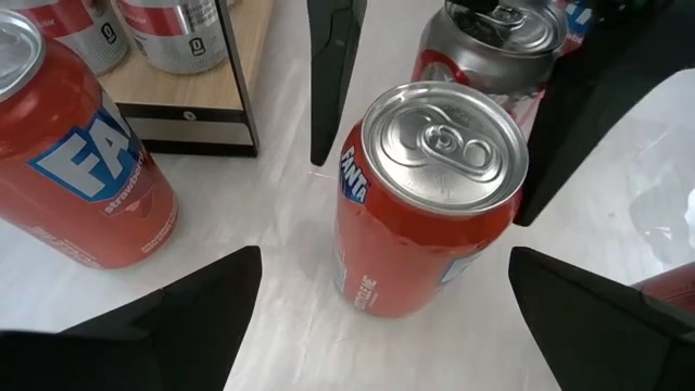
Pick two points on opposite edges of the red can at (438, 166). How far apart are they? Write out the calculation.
True span ≈ 9.4 cm
Opposite edges: (339, 266), (499, 106)
Apparent span = √((499 − 339)² + (266 − 106)²) = 226 px
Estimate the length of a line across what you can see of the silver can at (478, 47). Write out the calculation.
True span ≈ 5.7 cm
Opposite edges: (426, 28), (549, 73)
Apparent span = √((549 − 426)² + (73 − 28)²) = 131 px
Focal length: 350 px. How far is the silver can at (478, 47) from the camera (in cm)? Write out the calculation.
Distance = focal length × true span / apparent span = 350 × 5.7 / 131 = 15.2 cm
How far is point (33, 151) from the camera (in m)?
0.118
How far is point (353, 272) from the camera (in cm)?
15.6
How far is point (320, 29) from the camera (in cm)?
11.5
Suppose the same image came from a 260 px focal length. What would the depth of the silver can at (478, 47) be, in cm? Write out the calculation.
Distance = focal length × true span / apparent span = 260 × 5.7 / 131 = 11.3 cm
